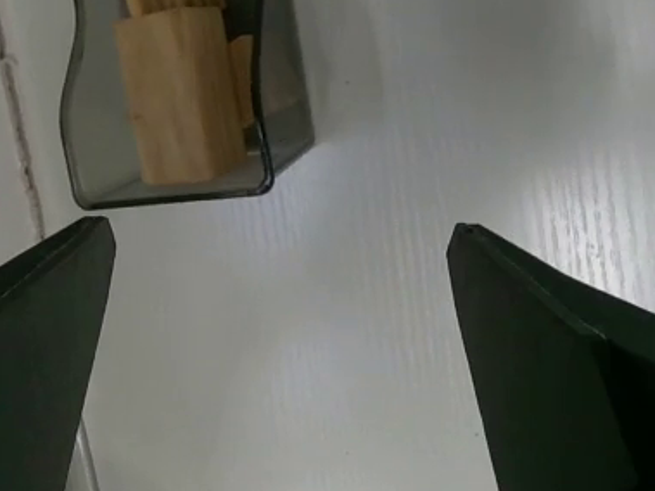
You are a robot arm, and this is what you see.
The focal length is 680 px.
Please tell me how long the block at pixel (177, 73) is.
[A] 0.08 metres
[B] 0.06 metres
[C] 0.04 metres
B

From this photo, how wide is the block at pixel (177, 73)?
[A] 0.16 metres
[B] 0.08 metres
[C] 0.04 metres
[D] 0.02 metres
C

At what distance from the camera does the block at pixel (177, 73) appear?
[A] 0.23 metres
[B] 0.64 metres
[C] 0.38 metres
A

